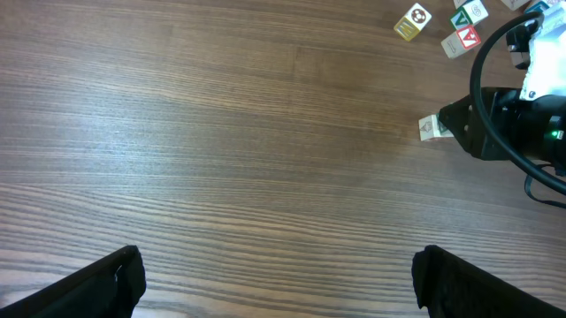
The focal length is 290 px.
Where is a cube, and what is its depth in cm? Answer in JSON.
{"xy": [462, 40], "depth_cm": 39.1}
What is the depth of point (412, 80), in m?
0.407
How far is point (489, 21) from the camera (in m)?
0.438
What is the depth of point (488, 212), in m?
0.398
